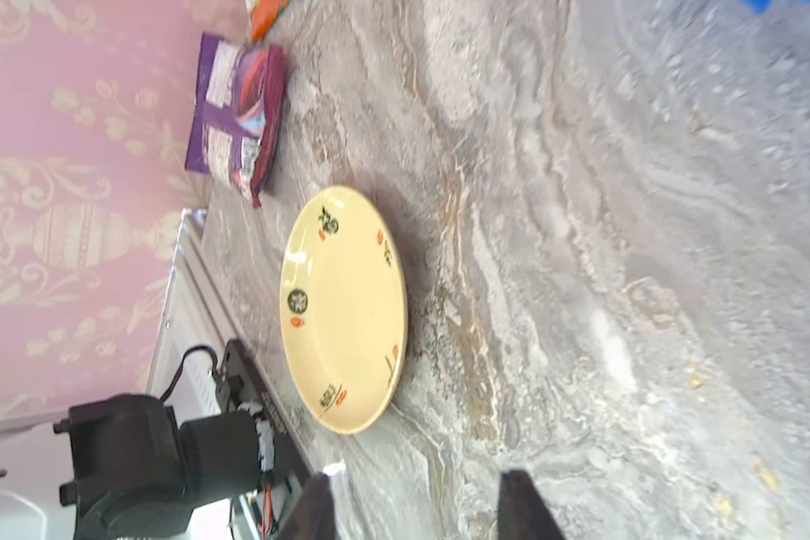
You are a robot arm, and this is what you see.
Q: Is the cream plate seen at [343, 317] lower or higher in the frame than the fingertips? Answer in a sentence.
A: The cream plate seen at [343, 317] is higher in the frame.
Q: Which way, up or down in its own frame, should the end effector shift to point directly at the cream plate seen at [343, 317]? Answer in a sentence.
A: In gripper coordinates, pointing straight at the cream plate seen at [343, 317] requires the gripper to move down.
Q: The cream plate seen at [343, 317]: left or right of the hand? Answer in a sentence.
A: In the photo, the cream plate is found to the left of the gripper.
